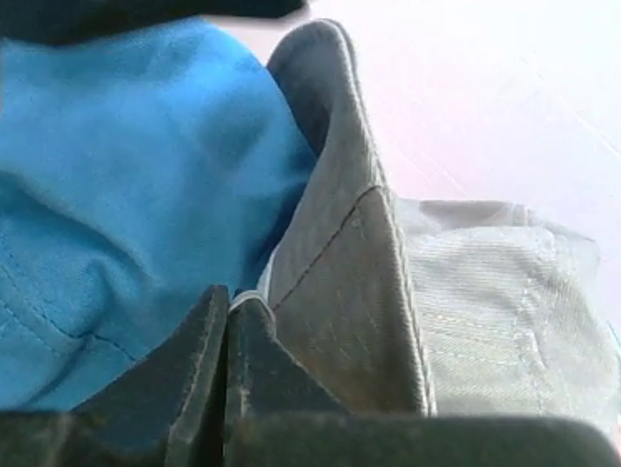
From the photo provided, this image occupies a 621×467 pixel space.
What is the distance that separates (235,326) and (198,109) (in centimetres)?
9.8

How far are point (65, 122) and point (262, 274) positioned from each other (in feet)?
0.22

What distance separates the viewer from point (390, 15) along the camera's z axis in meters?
0.61

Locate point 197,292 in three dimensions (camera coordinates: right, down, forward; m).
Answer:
(-0.030, 0.015, 0.167)

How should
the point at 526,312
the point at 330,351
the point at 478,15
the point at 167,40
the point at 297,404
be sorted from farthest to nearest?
the point at 478,15, the point at 167,40, the point at 526,312, the point at 330,351, the point at 297,404

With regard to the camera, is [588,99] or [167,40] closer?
[167,40]

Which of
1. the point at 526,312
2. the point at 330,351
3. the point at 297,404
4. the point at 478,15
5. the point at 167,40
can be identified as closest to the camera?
the point at 297,404

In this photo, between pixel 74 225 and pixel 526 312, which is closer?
pixel 74 225

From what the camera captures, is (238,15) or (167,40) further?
(167,40)

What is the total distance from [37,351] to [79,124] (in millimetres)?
62

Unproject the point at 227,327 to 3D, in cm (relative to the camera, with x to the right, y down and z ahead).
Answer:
(-1.5, 1.7, 11.8)

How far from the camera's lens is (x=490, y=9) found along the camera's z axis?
58.1 cm

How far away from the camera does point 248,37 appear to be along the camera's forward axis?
66.5 cm

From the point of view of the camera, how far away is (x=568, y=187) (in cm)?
64.7

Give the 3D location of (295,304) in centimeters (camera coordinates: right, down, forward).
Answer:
(-0.4, 1.6, 15.2)

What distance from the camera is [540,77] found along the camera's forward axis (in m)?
0.60

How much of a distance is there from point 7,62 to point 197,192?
6.5cm

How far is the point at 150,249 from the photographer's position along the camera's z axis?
0.17 meters

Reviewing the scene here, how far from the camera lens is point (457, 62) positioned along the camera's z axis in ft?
2.02

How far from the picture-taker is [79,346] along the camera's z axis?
0.17 meters

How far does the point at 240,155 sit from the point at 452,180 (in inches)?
20.40

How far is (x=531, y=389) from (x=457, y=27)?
1.575ft

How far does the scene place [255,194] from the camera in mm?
185
